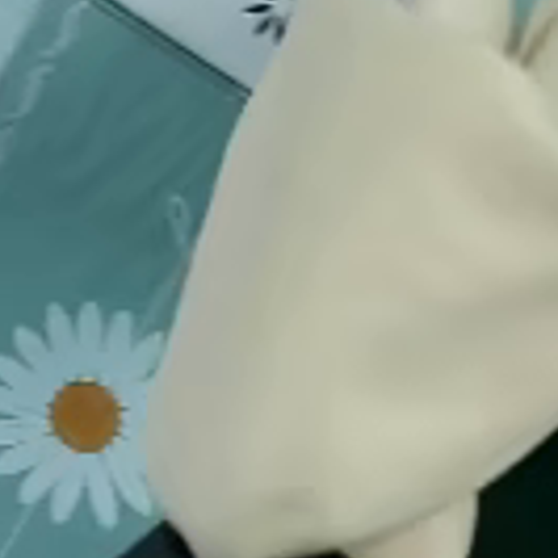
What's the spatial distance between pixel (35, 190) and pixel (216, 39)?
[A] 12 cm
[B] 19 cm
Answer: [A]
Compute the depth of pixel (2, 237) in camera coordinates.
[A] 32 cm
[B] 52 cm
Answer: [B]
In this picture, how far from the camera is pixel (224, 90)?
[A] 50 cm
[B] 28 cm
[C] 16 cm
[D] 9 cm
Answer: [A]
